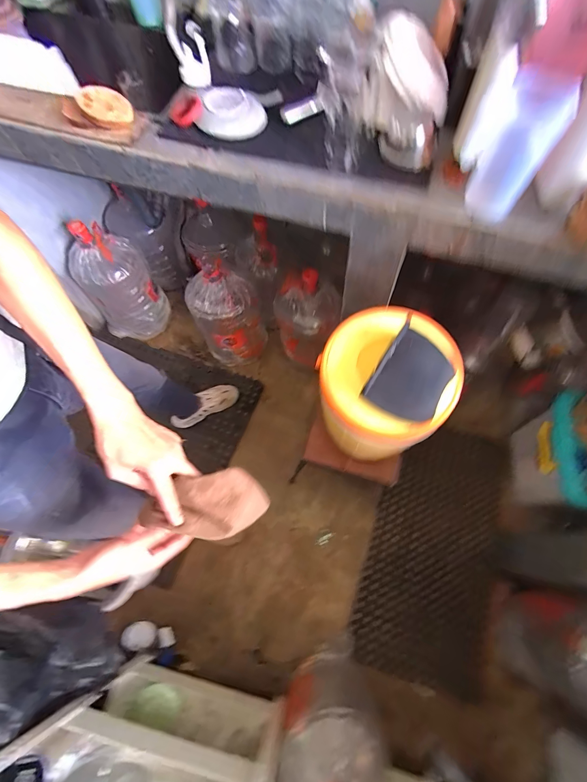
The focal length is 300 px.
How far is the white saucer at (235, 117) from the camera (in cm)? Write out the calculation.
Edge pixels: (195, 121), (268, 120)
True size ≈ 16.8 cm
Size in pixels = √((268 − 195)² + (121 − 120)²) = 73 px
Distance = focal length × true size / size in pixels = 300 × 16.8 / 73 = 69.0 cm
